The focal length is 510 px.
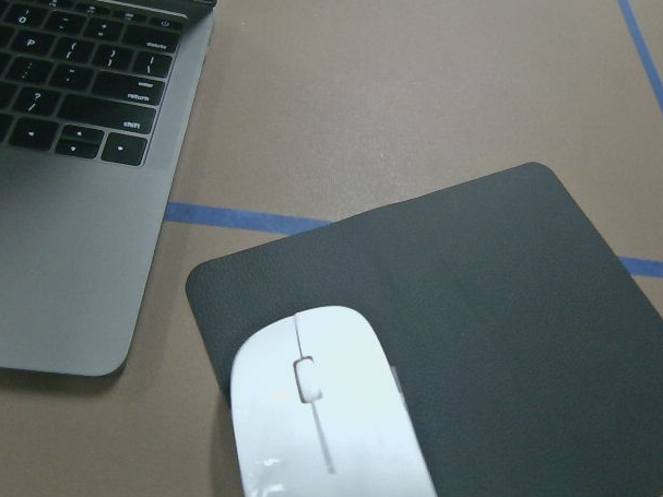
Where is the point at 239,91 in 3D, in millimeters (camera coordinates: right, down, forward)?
(-48, -83, 268)

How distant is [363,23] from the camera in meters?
0.32

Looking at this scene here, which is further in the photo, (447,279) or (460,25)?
(460,25)

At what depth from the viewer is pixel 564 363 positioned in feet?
0.74

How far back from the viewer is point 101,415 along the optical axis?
0.18m

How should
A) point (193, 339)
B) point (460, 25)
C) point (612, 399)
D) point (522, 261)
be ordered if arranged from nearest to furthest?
1. point (193, 339)
2. point (612, 399)
3. point (522, 261)
4. point (460, 25)

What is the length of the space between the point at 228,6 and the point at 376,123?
4.55 inches

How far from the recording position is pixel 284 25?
30.0 centimetres

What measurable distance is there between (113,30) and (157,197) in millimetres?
106

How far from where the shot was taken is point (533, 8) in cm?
36.1

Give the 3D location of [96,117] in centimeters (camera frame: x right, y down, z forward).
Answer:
(-10.7, -6.0, 23.3)

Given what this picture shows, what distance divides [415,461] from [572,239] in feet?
0.53

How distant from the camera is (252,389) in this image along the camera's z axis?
0.582 feet

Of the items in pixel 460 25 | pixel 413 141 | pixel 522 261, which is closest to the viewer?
pixel 522 261

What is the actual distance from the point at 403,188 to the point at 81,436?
176 millimetres

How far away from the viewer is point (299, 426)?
166 mm

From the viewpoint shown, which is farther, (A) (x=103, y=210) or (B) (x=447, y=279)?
(B) (x=447, y=279)

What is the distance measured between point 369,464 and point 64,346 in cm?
11.6

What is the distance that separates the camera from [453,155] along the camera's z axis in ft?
0.90

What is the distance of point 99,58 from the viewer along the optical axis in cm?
25.0

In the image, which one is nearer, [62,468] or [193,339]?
[62,468]

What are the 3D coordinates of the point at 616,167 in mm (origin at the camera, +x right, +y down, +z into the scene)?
(168, -48, 297)

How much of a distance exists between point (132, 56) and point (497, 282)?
212 mm
